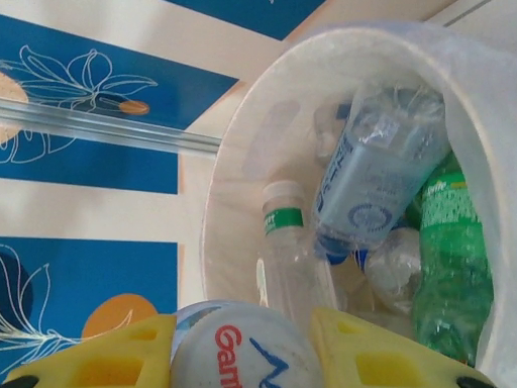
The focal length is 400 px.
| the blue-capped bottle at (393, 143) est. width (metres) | 0.06 |
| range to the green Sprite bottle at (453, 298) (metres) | 0.20 |
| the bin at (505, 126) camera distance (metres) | 0.14 |
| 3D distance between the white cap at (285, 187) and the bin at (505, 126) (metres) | 0.23 |
